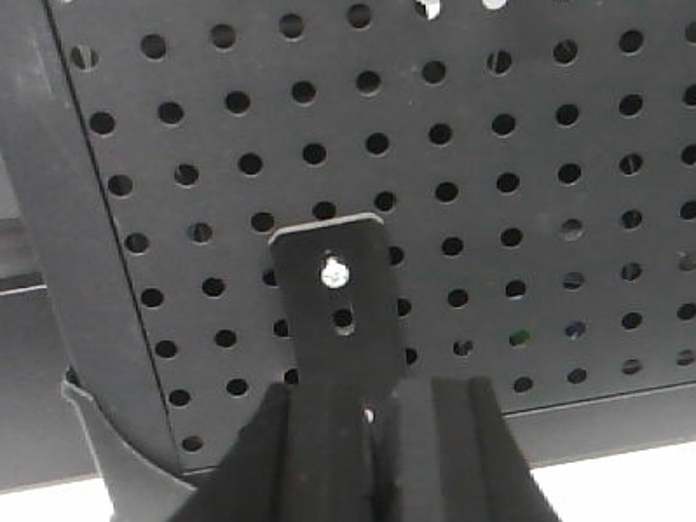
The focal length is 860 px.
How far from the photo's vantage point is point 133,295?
0.22 metres

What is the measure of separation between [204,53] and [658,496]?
0.588ft

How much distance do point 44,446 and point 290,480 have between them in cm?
21.4

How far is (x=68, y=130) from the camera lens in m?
0.20

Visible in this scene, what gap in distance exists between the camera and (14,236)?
26.6cm

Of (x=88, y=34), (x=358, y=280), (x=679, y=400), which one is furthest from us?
(x=679, y=400)

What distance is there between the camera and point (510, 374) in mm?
242

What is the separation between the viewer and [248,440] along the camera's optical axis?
0.10m

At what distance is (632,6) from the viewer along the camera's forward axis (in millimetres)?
195

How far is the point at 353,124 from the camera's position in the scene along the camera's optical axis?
20.5 centimetres

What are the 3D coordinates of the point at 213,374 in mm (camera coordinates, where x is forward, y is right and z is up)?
(236, -36, -31)

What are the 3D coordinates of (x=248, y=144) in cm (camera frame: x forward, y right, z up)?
(20.6, -2.4, 2.8)

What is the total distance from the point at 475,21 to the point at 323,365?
0.324 ft

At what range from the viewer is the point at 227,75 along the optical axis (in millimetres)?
198

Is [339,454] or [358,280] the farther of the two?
[358,280]

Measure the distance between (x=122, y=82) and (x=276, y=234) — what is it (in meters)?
0.05

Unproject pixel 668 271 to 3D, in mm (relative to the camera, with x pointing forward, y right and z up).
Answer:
(229, 86, -3)

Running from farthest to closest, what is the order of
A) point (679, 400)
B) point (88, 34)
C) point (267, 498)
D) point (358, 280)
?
1. point (679, 400)
2. point (358, 280)
3. point (88, 34)
4. point (267, 498)

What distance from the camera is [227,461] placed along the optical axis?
0.09 m

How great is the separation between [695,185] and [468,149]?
0.06 metres

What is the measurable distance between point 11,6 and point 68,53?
0.049 feet

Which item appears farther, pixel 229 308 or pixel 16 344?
pixel 16 344

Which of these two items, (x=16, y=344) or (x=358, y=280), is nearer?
(x=358, y=280)
